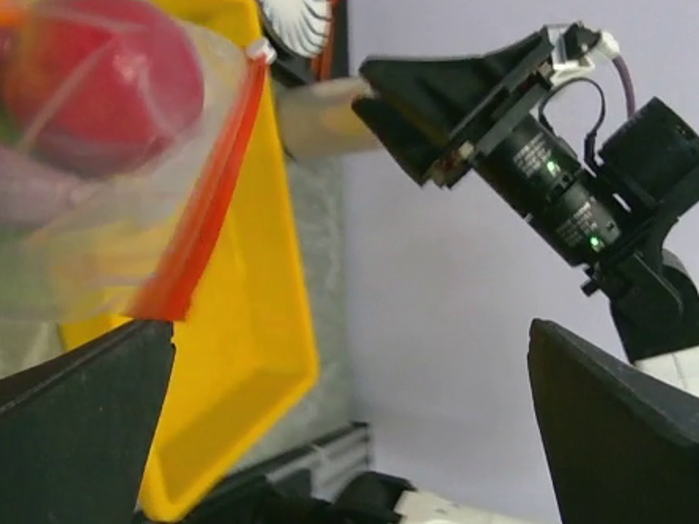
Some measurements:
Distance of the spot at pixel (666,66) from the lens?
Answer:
75.3 cm.
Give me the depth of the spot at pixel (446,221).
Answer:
85.7 cm.
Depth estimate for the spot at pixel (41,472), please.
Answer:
9.3 cm.
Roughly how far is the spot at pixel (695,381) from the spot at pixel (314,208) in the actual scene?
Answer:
49.2 cm.
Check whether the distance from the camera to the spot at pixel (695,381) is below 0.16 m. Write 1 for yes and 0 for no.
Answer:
0
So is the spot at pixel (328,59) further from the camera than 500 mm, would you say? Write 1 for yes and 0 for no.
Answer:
1
